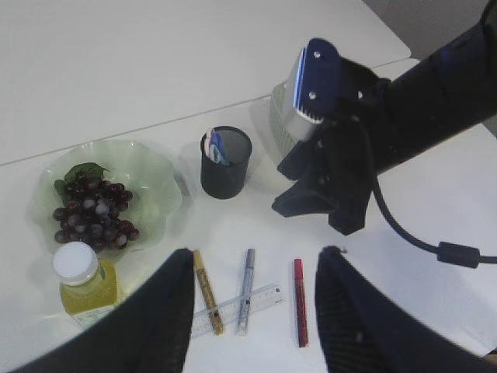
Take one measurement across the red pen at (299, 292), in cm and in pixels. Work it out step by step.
Physical size ≈ 12.9 cm
Endpoints: (297, 259), (303, 346)
Apparent size = sqrt((303 - 297)^2 + (346 - 259)^2) = 87 px
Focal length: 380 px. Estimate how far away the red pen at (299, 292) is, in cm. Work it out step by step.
Depth = focal length * physical size / apparent size = 380 * 12.9 / 87 = 56.3 cm
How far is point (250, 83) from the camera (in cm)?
86.0
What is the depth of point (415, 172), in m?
0.770
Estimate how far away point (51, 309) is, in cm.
54.5
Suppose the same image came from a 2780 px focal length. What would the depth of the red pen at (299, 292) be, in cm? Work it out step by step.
Depth = focal length * physical size / apparent size = 2780 * 12.9 / 87 = 412.2 cm
